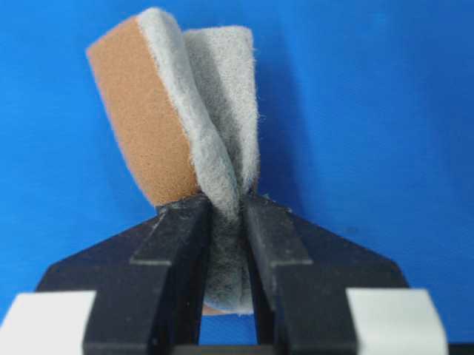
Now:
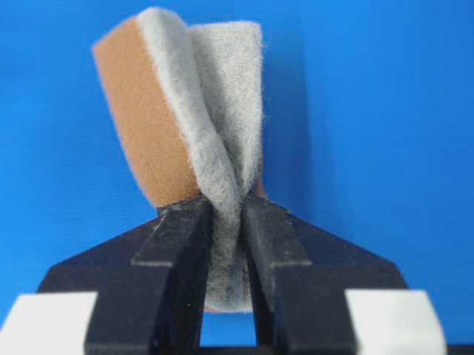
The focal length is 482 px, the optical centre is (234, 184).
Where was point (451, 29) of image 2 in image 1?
hidden
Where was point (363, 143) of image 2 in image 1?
[74, 148]
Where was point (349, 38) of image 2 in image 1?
[51, 47]
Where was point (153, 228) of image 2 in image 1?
on the gripper
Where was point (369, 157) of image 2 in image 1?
[82, 161]
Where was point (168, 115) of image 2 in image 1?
moved
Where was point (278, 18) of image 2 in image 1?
out of view
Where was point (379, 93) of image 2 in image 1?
[87, 96]
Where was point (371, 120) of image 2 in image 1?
[81, 124]
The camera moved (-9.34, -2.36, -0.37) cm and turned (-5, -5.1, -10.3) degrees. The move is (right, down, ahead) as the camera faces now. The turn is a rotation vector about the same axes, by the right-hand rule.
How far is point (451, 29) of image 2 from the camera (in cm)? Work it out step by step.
Match in image 1: hidden, so can't triangulate
Depth by eye ≈ 20.4 cm
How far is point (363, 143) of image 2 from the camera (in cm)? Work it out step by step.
Match in image 1: (74, 148)
Lens distortion: small
Without the rotation = (74, 148) rotated by (5, 5.1, 10.3) degrees = (131, 83)
Shift in x = 131 − 363 = -232 px
Pixels from centre = 131 − 234 = -103 px
Depth = (focal length × move right − pixels from centre × move ahead) ÷ shift = (482 × (-9.34) − (-103) × (-0.37)) ÷ (-232) = (-4501.88 − 38.11) ÷ (-232) = -4539.99 ÷ (-232) = 19.6 cm
